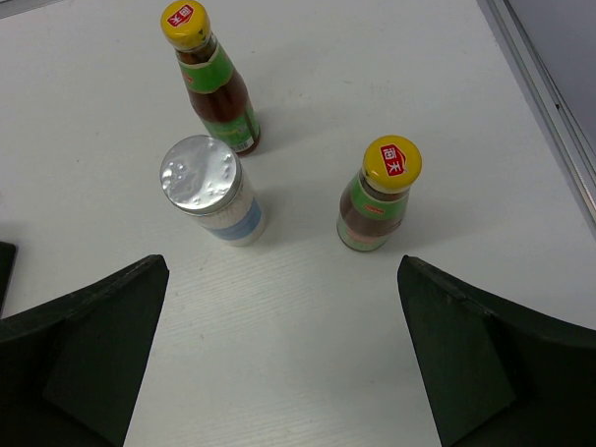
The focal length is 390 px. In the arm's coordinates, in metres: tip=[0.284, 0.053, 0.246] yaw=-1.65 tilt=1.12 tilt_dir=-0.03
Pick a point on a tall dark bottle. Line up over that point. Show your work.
Tall dark bottle: at (213, 83)
Going straight down, the gripper lands at: (308, 294)
Gap right in the image ≈ -0.066 m
Gap up in the image ≈ 0.158 m
Image right, in the arm's axes = (cos(yaw), sin(yaw)) = (cos(-1.65), sin(-1.65)) = (-0.079, -0.997)
Image up, in the arm's axes = (-sin(yaw), cos(yaw)) = (0.997, -0.079)
Move = gap right × image right + gap up × image up = -0.066 × (-0.079, -0.997) + 0.158 × (0.997, -0.079) = (0.163, 0.053) m
Target = tip + move = (0.284, 0.053) + (0.163, 0.053) = (0.447, 0.106) m
Length of the move = √(0.163² + 0.053²) = 0.171 m
Lined up before the move (within 0.02 m)? 0.171 ≥ 0.02, so no
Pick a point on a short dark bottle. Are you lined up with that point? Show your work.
Short dark bottle: at (376, 207)
Going straight down, the gripper lands at: (308, 294)
Gap right in the image ≈ 0.052 m
Gap up in the image ≈ 0.049 m
Image right, in the arm's axes = (cos(yaw), sin(yaw)) = (cos(-1.65), sin(-1.65)) = (-0.079, -0.997)
Image up, in the arm's axes = (-sin(yaw), cos(yaw)) = (0.997, -0.079)
Move = gap right × image right + gap up × image up = 0.052 × (-0.079, -0.997) + 0.049 × (0.997, -0.079) = (0.045, -0.056) m
Target = tip + move = (0.284, 0.053) + (0.045, -0.056) = (0.329, -0.003) m
Length of the move = √(0.045² + (-0.056)²) = 0.072 m
Lined up (within 0.02 m)? 0.072 ≥ 0.02, so no
